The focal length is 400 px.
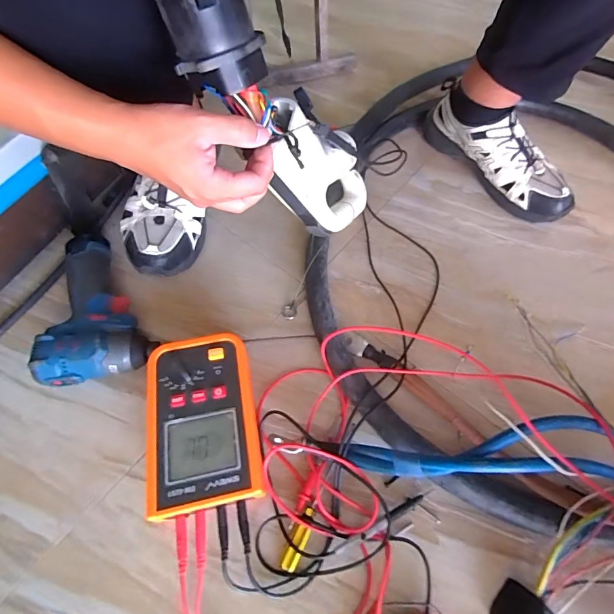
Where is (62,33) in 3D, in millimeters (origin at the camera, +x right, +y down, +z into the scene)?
(-177, -200, 273)

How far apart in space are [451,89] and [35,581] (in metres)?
0.79

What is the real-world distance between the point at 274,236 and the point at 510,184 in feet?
1.20

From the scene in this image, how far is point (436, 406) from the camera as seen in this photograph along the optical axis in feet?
1.47

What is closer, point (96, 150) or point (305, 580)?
point (96, 150)

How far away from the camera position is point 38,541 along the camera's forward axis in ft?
1.35

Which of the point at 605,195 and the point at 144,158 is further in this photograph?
the point at 605,195

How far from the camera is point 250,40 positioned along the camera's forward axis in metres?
0.29

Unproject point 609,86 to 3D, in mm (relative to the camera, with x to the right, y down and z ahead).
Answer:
(625, -457, 756)

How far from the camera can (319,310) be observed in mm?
484

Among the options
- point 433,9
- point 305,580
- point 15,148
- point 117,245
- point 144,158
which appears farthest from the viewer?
point 433,9

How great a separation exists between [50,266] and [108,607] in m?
0.40

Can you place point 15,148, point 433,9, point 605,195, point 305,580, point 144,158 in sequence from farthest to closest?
point 433,9
point 605,195
point 15,148
point 305,580
point 144,158

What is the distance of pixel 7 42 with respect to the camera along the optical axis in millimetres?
267

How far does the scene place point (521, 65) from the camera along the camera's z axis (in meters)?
0.44

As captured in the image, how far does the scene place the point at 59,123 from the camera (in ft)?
0.92

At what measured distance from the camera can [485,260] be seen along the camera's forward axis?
0.57m

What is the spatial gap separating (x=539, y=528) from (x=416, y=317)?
0.24 m

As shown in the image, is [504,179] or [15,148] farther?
[504,179]

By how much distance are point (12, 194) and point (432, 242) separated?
1.786ft

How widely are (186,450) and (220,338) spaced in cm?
11.1

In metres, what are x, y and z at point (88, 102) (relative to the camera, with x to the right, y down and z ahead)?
(-0.160, -0.151, 0.281)

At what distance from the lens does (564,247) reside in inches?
23.03
